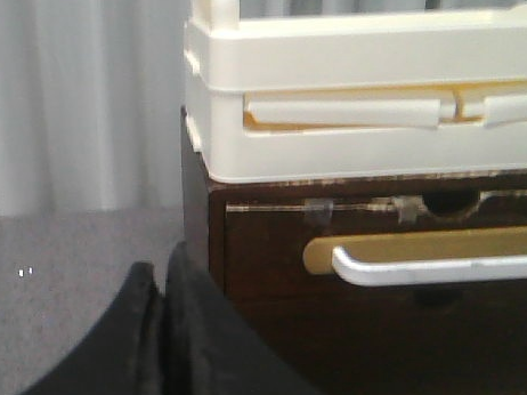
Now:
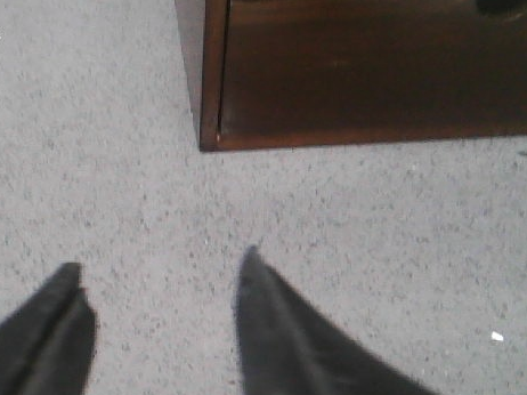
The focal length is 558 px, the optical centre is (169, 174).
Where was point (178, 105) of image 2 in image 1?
hidden
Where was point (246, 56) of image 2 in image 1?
hidden
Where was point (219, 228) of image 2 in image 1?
out of view
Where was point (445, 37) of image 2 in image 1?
[396, 325]
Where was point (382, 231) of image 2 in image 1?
out of view
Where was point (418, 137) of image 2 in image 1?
out of view
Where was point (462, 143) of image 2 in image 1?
out of view
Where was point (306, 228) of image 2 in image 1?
out of view
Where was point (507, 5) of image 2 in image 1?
[437, 302]
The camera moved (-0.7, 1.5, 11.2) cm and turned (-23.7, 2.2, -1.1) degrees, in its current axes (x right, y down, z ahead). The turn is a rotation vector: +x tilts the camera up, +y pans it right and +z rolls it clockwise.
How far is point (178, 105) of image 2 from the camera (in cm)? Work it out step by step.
In image 1: hidden, so can't triangulate
Depth by eye ≈ 42.2 cm
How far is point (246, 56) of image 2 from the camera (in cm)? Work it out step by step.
In image 1: hidden, so can't triangulate
Depth by eye ≈ 32.9 cm
